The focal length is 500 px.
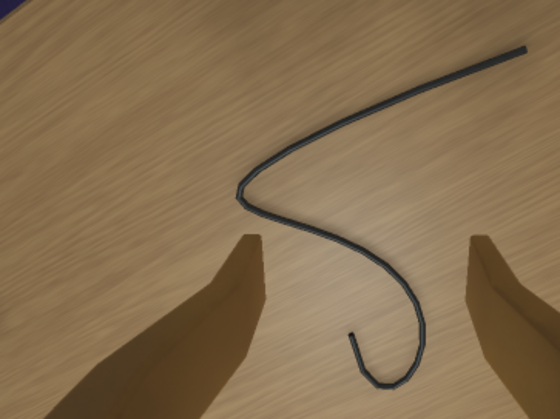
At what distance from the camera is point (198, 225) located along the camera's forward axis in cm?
23.9

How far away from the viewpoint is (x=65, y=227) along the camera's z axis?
0.823 feet

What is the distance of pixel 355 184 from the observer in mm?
216

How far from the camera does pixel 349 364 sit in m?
0.259

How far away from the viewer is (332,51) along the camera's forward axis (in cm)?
19.3

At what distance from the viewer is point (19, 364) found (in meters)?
0.293

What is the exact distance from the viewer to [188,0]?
0.642 feet
